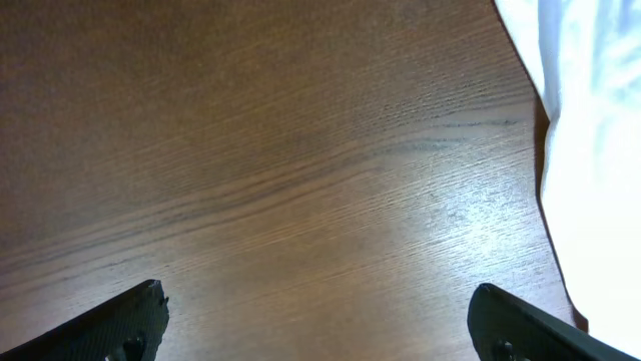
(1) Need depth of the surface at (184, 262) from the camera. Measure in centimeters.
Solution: roughly 24.8 cm
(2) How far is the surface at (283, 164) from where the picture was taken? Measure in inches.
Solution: roughly 8.8 in
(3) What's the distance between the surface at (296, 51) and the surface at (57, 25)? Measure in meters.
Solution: roughly 0.140 m
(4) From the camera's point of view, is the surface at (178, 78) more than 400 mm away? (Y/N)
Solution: N
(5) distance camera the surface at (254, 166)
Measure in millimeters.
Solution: roughly 223 mm
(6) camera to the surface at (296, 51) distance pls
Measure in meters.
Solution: roughly 0.198 m
